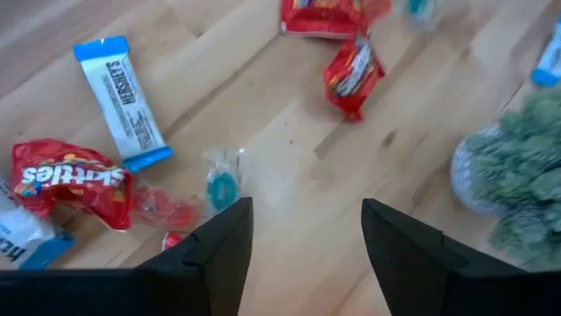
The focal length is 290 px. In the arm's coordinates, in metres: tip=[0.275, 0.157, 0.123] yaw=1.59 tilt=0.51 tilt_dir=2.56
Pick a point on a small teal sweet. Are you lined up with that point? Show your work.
Small teal sweet: at (221, 184)
Where the gripper would land: (248, 193)
Error right in the image ≈ -0.023 m
Error up in the image ≈ 0.007 m
Image right, in the arm's axes = (cos(yaw), sin(yaw)) = (cos(1.59), sin(1.59)) = (-0.019, 1.000)
Image up, in the arm's axes = (-sin(yaw), cos(yaw)) = (-1.000, -0.019)
Move = error right × image right + error up × image up = -0.023 × (-0.019, 1.000) + 0.007 × (-1.000, -0.019) = (-0.007, -0.023) m
Target = tip + move = (0.275, 0.157) + (-0.007, -0.023) = (0.268, 0.134) m
Distance to move = √((-0.007)² + (-0.023)²) = 0.024 m
Lined up (within 0.02 m)? 0.024 ≥ 0.02, so no
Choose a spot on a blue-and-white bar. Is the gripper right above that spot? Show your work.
Blue-and-white bar: at (123, 101)
Where the gripper would land: (248, 193)
Error right in the image ≈ -0.092 m
Error up in the image ≈ 0.065 m
Image right, in the arm's axes = (cos(yaw), sin(yaw)) = (cos(1.59), sin(1.59)) = (-0.019, 1.000)
Image up, in the arm's axes = (-sin(yaw), cos(yaw)) = (-1.000, -0.019)
Move = error right × image right + error up × image up = -0.092 × (-0.019, 1.000) + 0.065 × (-1.000, -0.019) = (-0.063, -0.093) m
Target = tip + move = (0.275, 0.157) + (-0.063, -0.093) = (0.212, 0.064) m
Distance to move = √((-0.063)² + (-0.093)²) = 0.112 m
Lined up (within 0.02 m)? 0.112 ≥ 0.02, so no
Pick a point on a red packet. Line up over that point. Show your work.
Red packet: at (70, 180)
Where the gripper would land: (248, 193)
Error right in the image ≈ -0.115 m
Error up in the image ≈ 0.011 m
Image right, in the arm's axes = (cos(yaw), sin(yaw)) = (cos(1.59), sin(1.59)) = (-0.019, 1.000)
Image up, in the arm's axes = (-sin(yaw), cos(yaw)) = (-1.000, -0.019)
Move = error right × image right + error up × image up = -0.115 × (-0.019, 1.000) + 0.011 × (-1.000, -0.019) = (-0.009, -0.115) m
Target = tip + move = (0.275, 0.157) + (-0.009, -0.115) = (0.266, 0.042) m
Distance to move = √((-0.009)² + (-0.115)²) = 0.115 m
Lined up to begin with (within 0.02 m)? 0.115 ≥ 0.02, so no
